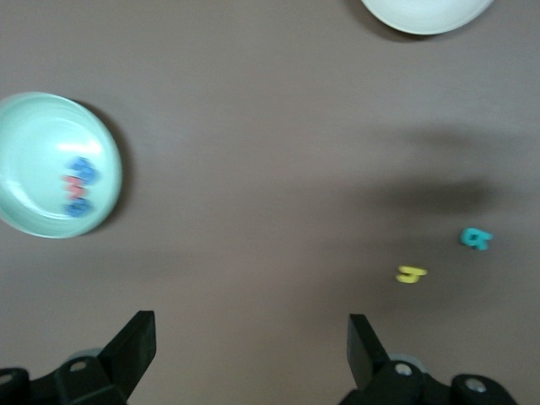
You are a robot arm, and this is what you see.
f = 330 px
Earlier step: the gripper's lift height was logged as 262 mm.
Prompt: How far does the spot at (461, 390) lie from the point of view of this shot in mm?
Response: 96 millimeters

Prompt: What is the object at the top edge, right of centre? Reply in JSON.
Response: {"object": "white dish"}

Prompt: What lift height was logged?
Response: The logged lift height was 262 mm.

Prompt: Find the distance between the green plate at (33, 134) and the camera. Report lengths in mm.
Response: 462 millimeters

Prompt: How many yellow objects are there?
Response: There is one yellow object.

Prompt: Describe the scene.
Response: A camera looks down on a plain grey-brown surface with a pale green dish on the left holding small blue and red pieces, and part of a white dish at the top. Small yellow and blue pieces lie on the right. Two black gripper fingers reach in from the bottom edge.

